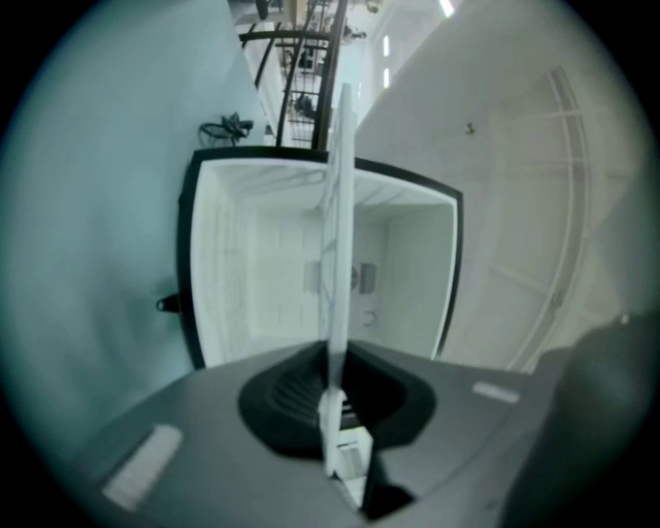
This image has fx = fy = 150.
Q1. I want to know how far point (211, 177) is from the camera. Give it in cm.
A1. 16.2 cm.

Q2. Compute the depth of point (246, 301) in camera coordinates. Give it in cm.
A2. 34.1 cm.

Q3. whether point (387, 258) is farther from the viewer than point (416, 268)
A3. Yes.

